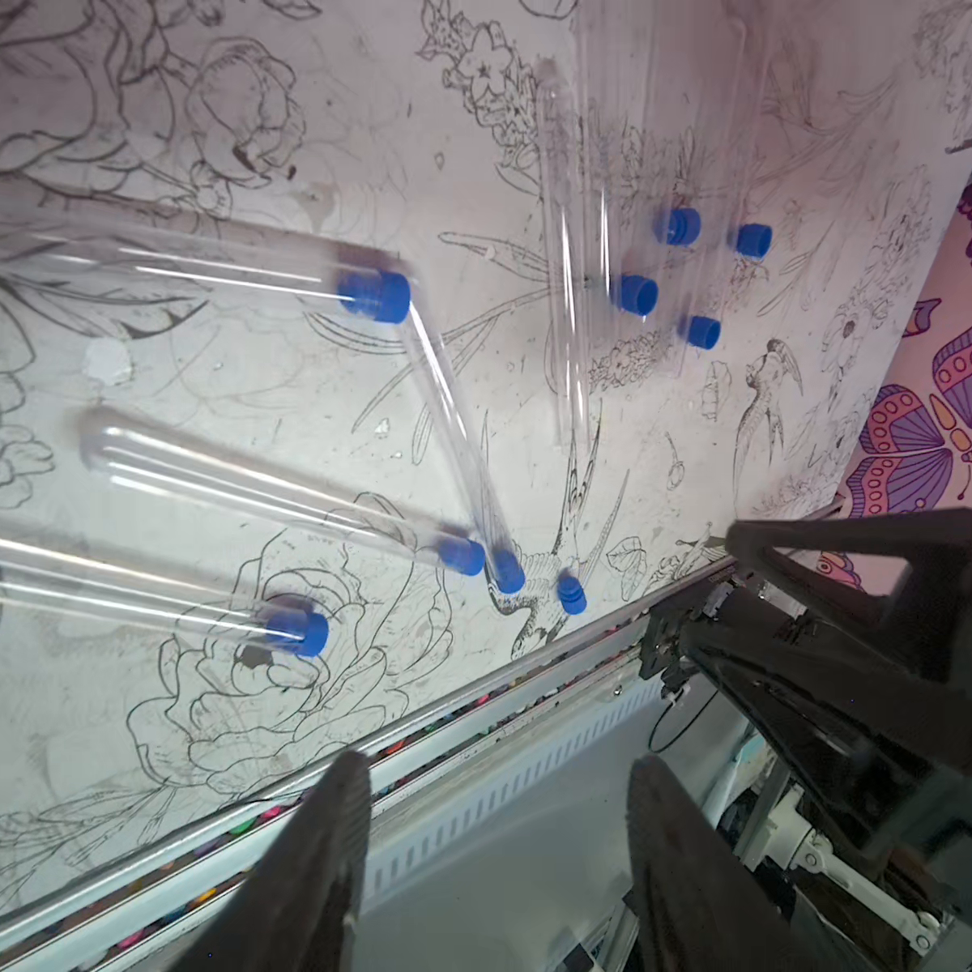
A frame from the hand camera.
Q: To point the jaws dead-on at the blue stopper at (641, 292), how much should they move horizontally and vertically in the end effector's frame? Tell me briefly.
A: Go 6.2 cm right and 4.7 cm up.
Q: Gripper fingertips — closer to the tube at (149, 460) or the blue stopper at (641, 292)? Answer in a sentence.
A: Considering the tube at (149, 460) and the blue stopper at (641, 292), the one nearest the gripper tips turns out to be the tube.
